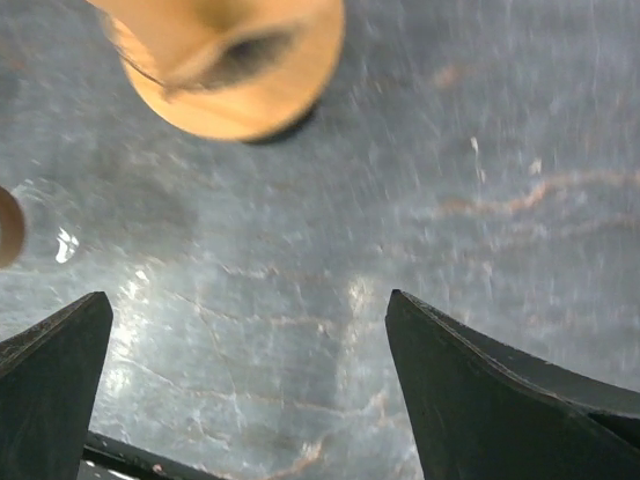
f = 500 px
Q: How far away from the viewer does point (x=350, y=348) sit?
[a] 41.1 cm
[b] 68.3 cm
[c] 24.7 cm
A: [a] 41.1 cm
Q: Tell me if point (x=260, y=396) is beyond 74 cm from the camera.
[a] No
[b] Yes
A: [a] No
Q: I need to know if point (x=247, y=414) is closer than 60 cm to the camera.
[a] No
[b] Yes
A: [b] Yes
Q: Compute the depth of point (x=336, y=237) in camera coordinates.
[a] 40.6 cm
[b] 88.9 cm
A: [a] 40.6 cm
